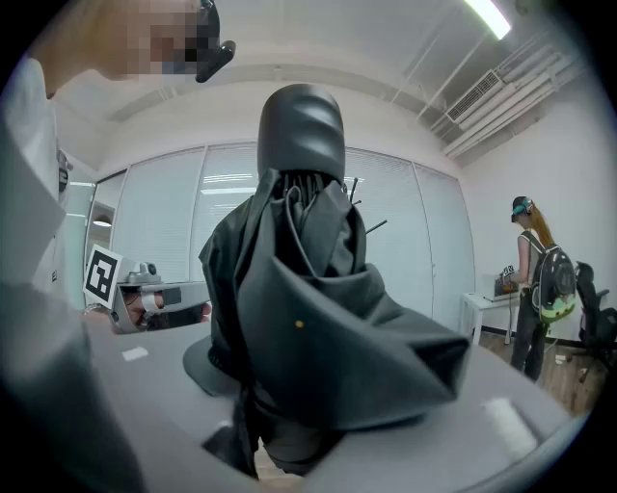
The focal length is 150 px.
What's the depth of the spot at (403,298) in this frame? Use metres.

1.34

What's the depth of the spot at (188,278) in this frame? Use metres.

1.09

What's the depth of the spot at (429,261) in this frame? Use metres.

1.42

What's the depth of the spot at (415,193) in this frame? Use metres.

1.54

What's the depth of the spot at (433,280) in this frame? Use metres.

1.40

